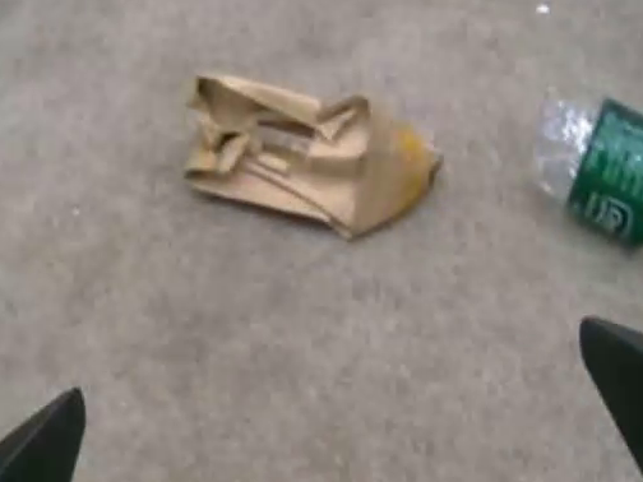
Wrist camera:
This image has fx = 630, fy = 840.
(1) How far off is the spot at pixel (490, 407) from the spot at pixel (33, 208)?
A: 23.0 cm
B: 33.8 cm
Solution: B
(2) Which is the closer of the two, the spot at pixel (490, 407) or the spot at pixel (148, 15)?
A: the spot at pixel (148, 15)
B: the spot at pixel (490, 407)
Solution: B
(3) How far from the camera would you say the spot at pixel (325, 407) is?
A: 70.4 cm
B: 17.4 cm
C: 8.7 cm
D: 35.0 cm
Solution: D
